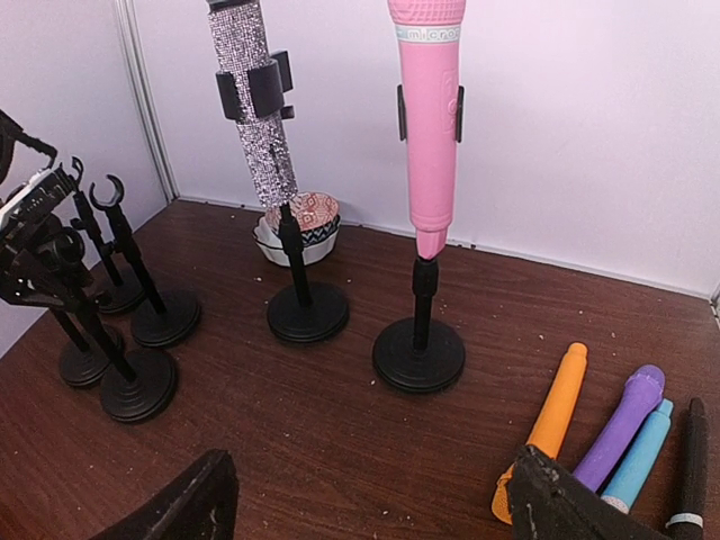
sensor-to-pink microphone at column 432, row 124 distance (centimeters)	20.8
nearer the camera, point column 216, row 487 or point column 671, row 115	point column 216, row 487
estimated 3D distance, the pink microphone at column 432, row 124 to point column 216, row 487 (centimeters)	20.3
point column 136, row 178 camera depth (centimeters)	73.3
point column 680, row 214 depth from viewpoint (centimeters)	45.3
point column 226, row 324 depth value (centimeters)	49.5
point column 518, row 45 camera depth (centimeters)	42.1
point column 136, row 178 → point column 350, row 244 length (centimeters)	52.4
